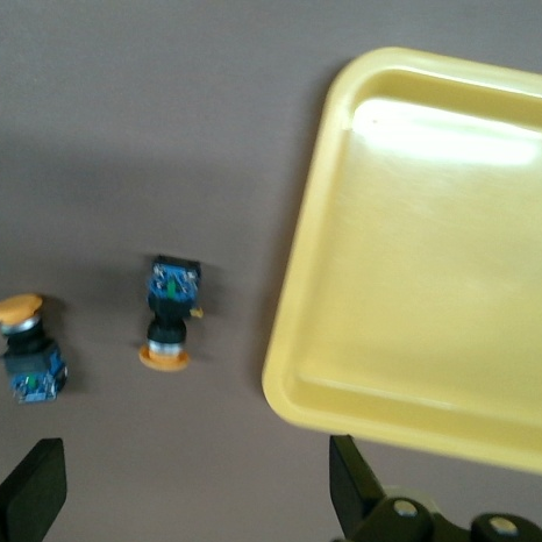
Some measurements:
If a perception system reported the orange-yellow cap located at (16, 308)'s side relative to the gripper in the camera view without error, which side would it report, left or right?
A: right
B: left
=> B
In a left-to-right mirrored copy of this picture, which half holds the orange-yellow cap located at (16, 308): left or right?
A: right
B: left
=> A
